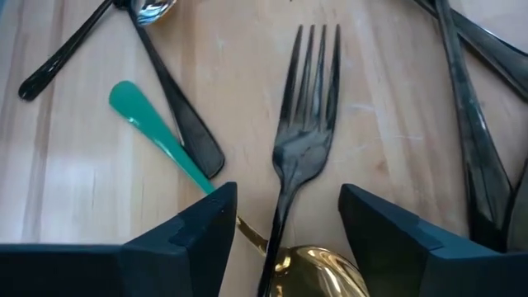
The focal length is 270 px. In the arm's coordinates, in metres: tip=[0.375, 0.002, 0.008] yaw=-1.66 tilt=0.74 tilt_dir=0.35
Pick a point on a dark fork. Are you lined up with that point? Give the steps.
Dark fork: pixel (304, 140)
Going straight down, the gripper lands at: (296, 199)
Gap right in the picture ~ 0.005 m
Gap up in the picture ~ 0.026 m
Picture right, in the arm's axes = (cos(yaw), sin(yaw)) = (cos(-1.66), sin(-1.66)) = (-0.089, -0.996)
Picture up, in the arm's axes = (-sin(yaw), cos(yaw)) = (0.996, -0.089)
Move = gap right * picture right + gap up * picture up = 0.005 * (-0.089, -0.996) + 0.026 * (0.996, -0.089) = (0.025, -0.007) m
New position = tip + move = (0.375, 0.002) + (0.025, -0.007) = (0.400, -0.005) m
Length of the move = sqrt(0.025**2 + (-0.007)**2) = 0.026 m
Lined up (within 0.02 m)? 0.026 >= 0.02, so no
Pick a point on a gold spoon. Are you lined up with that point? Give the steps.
Gold spoon: pixel (318, 272)
Going straight down, the gripper lands at: (296, 199)
Gap right in the picture ~ 0.009 m
Gap up in the picture ~ -0.029 m
Picture right, in the arm's axes = (cos(yaw), sin(yaw)) = (cos(-1.66), sin(-1.66)) = (-0.089, -0.996)
Picture up, in the arm's axes = (-sin(yaw), cos(yaw)) = (0.996, -0.089)
Move = gap right * picture right + gap up * picture up = 0.009 * (-0.089, -0.996) + (-0.029) * (0.996, -0.089) = (-0.030, -0.006) m
New position = tip + move = (0.375, 0.002) + (-0.030, -0.006) = (0.345, -0.004) m
Length of the move = sqrt((-0.030)**2 + (-0.006)**2) = 0.031 m
Lined up (within 0.02 m)? 0.031 >= 0.02, so no
